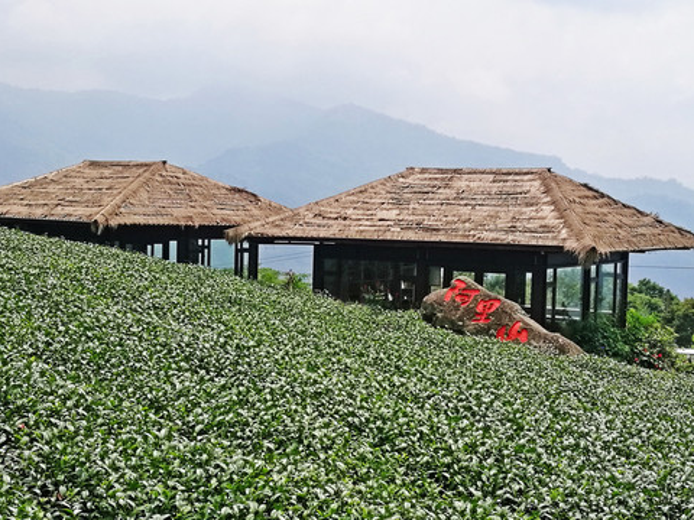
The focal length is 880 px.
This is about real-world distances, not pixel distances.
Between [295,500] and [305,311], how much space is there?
770 cm

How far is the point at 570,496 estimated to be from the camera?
7097 millimetres

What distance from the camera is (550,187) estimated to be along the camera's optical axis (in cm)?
1900

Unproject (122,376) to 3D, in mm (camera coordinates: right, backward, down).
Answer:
(-2201, -8647, 1140)

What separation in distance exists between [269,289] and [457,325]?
3.55 m

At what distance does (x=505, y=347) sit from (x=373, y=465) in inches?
283

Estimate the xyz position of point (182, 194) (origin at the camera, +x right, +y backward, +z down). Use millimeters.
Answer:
(-4305, -23137, -1727)

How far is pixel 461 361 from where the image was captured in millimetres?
11655

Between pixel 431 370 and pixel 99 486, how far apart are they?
5.33m

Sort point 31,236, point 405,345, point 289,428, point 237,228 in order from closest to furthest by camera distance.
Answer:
1. point 289,428
2. point 405,345
3. point 31,236
4. point 237,228

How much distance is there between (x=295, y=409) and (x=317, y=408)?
14.6 inches

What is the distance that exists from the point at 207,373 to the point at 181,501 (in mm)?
3548

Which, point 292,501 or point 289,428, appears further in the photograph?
point 289,428

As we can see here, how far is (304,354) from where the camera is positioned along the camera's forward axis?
10327mm

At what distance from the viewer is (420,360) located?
439 inches

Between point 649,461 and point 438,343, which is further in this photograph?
point 438,343

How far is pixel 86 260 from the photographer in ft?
46.5

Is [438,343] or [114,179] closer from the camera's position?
[438,343]

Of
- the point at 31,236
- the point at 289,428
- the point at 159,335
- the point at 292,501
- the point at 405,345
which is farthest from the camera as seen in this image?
the point at 31,236

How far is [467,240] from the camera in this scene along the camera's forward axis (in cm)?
1722

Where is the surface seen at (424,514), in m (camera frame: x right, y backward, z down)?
(0.55, -6.24, 1.82)

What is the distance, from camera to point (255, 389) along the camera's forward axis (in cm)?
862

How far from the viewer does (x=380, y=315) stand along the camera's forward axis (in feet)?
51.9
